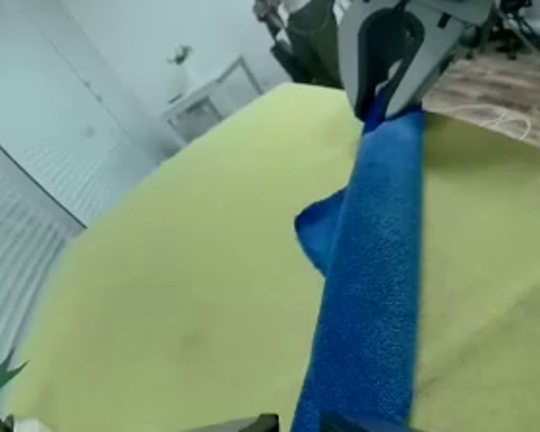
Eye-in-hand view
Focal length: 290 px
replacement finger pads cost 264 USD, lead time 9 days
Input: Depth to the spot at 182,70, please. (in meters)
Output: 2.520 m
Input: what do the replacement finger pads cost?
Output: 264 USD
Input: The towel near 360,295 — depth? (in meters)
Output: 0.130 m
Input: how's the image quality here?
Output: A bit soft and blurry
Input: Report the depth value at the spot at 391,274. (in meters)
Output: 0.136 m
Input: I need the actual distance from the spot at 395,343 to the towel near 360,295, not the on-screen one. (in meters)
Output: 0.028 m
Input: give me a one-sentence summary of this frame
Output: A grey gripper holds one end of a folded blue cloth lying on a yellow-green surface, with a white-walled room in the background.
